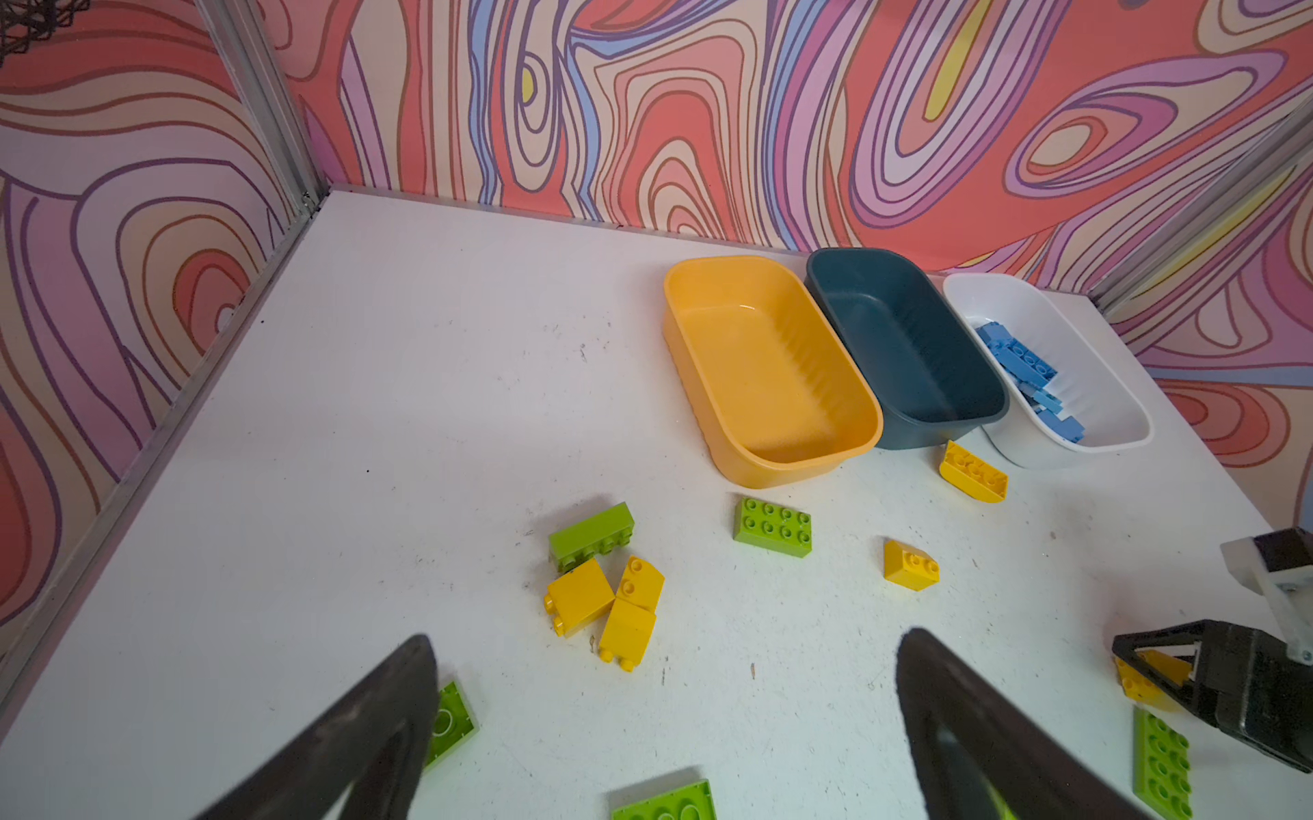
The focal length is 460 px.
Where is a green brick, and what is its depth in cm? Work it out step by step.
Location: (1160, 747)
Opposite edges: (1134, 763), (1188, 763)
Apparent size = 1188 - 1134 = 54 px
Actual size: about 4.2 cm
Distance from the camera = focal length * actual size / apparent size = 460 * 4.2 / 54 = 35.8 cm
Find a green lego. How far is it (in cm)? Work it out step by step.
Location: (777, 527)
Opposite edges: (736, 517), (811, 537)
Apparent size = sqrt((811 - 736)^2 + (537 - 517)^2) = 78 px
Actual size: about 6.6 cm
Distance from the camera = focal length * actual size / apparent size = 460 * 6.6 / 78 = 38.9 cm
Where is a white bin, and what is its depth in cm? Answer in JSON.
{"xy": [987, 297], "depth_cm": 61.9}
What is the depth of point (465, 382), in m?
0.439
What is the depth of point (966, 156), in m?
0.601
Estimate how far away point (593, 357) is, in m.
0.484
